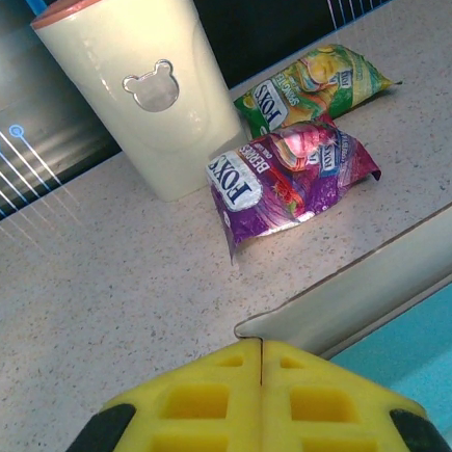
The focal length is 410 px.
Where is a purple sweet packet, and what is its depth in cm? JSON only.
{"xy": [292, 173], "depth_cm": 34.8}
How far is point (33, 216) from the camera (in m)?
0.536
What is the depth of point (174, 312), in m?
0.322
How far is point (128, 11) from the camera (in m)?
0.320
